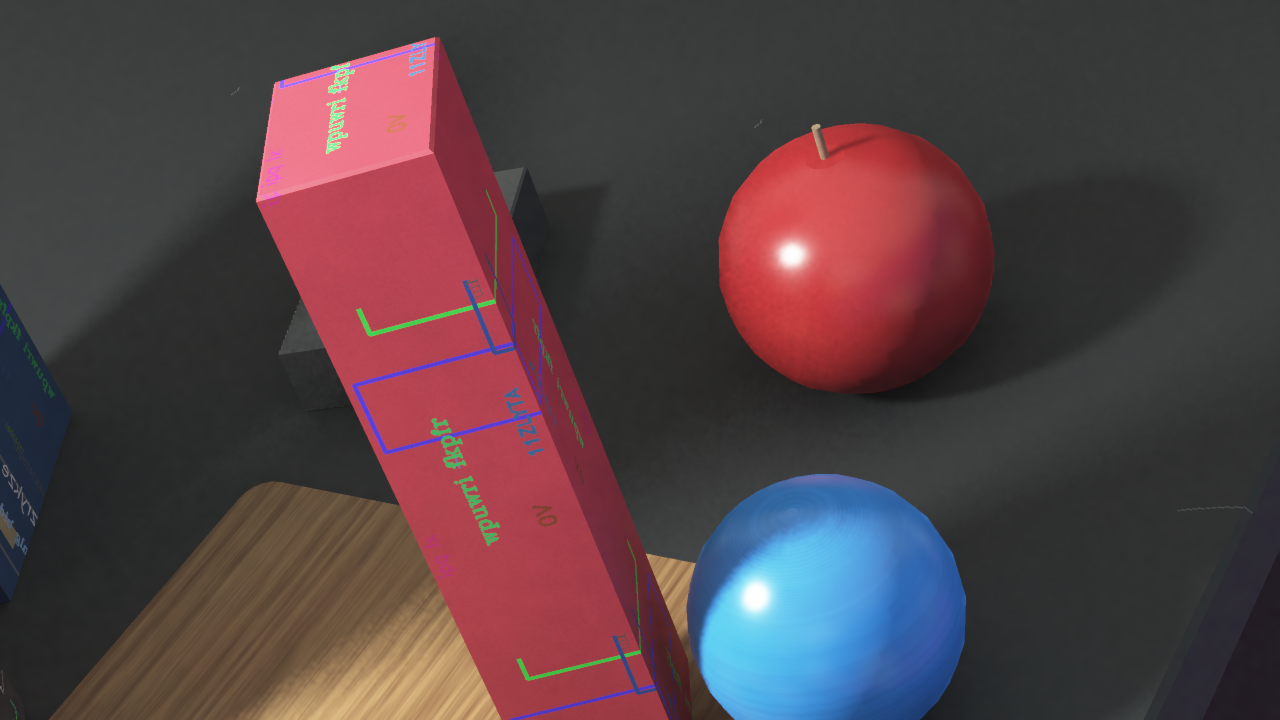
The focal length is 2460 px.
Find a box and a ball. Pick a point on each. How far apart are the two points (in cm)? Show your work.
Box: at (466, 388), depth: about 52.4 cm
Ball: at (826, 605), depth: about 55.6 cm
Offset in the image plane: about 9.3 cm
Depth offset = 55.6 - 52.4 = 3.2 cm
Distance = sqrt(offset in the image plane^2 + depth offset^2) = sqrt(9.3^2 + 3.2^2) = 9.8 cm
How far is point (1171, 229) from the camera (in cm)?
72.2
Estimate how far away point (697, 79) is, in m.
0.865
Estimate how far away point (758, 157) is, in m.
0.816
